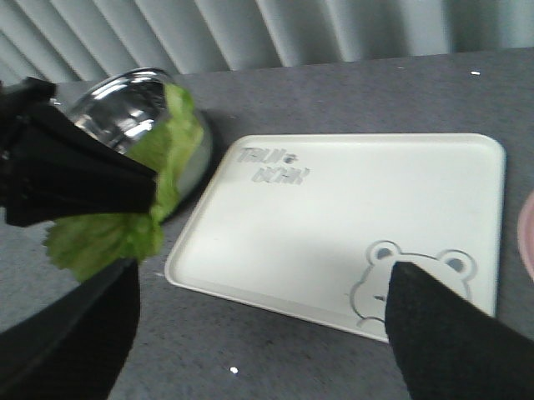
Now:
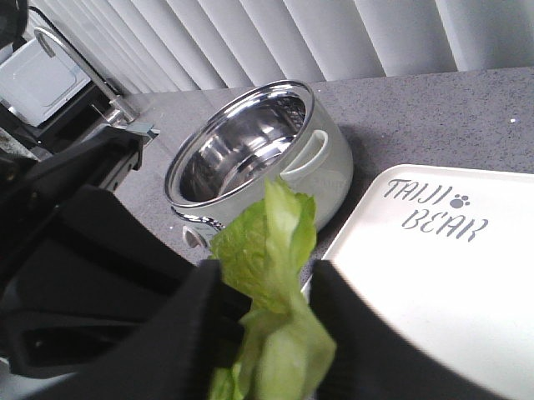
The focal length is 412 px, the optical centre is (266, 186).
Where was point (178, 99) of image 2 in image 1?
hidden
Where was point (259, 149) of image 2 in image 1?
[129, 129]
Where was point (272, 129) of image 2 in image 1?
[139, 112]
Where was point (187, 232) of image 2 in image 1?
hidden
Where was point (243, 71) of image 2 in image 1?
[97, 65]
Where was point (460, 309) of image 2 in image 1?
[293, 226]
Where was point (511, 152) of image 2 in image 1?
[320, 122]
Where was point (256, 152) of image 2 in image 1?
[127, 132]
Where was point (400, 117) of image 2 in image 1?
[244, 102]
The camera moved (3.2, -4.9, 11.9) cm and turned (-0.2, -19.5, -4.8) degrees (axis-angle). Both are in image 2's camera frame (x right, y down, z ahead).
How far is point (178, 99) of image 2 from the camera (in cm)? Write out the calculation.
Match in image 1: hidden, so can't triangulate
Estimated depth ~ 127.4 cm
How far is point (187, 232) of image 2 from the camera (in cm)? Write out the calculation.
Match in image 1: hidden, so can't triangulate
Estimated depth ~ 52.0 cm
